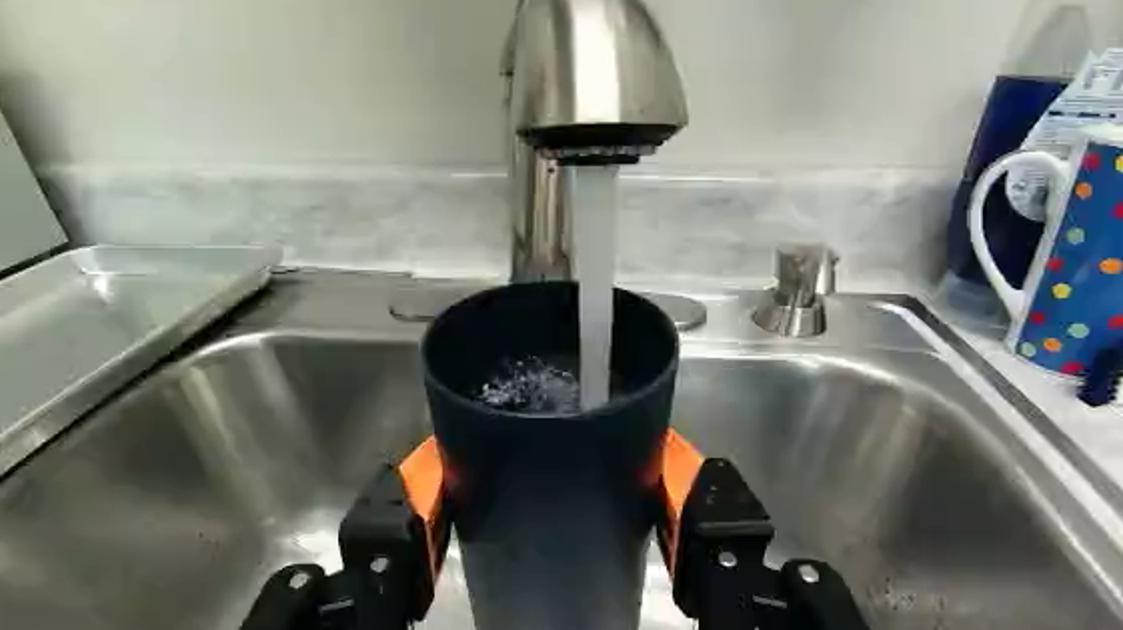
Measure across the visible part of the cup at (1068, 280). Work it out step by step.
True span ~ 13.5 cm
Edge pixels: (1068, 161), (1068, 375)
Apparent span = 375 - 161 = 214 px
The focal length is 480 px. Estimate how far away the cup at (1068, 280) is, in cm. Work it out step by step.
Depth = focal length * true span / apparent span = 480 * 13.5 / 214 = 30.3 cm
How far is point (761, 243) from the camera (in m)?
0.42
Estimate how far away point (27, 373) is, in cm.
41.2
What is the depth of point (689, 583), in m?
0.13
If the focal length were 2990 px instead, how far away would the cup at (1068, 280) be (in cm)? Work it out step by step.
Depth = focal length * true span / apparent span = 2990 * 13.5 / 214 = 188.6 cm
